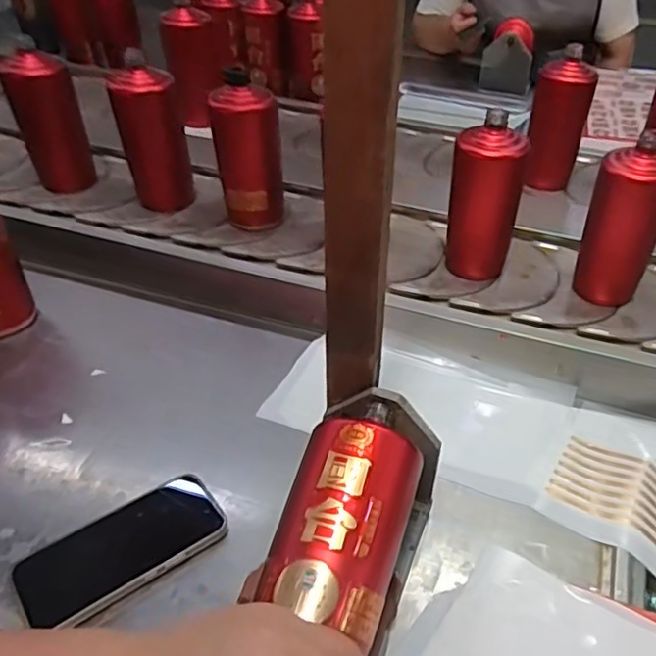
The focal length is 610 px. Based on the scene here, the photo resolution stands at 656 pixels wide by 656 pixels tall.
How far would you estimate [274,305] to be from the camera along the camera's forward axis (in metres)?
0.79

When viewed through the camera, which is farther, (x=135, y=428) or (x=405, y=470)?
(x=135, y=428)

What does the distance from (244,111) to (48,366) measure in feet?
1.23

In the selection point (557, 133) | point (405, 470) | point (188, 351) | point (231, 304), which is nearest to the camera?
point (405, 470)

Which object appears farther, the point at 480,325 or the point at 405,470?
the point at 480,325

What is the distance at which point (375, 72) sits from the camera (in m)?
0.33

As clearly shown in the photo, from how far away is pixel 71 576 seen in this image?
18.64 inches

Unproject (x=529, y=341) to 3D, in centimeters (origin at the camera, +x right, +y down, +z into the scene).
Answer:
(23.1, 1.7, 67.3)

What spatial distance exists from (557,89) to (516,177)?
0.26 meters

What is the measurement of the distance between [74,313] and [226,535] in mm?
354

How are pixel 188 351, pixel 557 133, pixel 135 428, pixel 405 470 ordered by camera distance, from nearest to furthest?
pixel 405 470 < pixel 135 428 < pixel 188 351 < pixel 557 133

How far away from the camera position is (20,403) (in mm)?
639

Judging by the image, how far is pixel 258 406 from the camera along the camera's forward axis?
0.63 m

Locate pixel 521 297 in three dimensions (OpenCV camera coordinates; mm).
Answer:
(233, -35, 710)

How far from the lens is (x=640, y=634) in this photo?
16.00 inches

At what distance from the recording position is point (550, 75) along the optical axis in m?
0.84

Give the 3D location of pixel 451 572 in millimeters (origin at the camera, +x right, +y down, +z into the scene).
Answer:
(102, 200, 475)

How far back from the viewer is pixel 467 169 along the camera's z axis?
26.87 inches

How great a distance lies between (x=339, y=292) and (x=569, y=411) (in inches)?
12.99

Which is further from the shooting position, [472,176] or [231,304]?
[231,304]

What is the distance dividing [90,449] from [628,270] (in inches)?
23.88

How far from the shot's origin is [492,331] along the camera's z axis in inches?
27.11

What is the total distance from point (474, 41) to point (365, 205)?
101.7cm
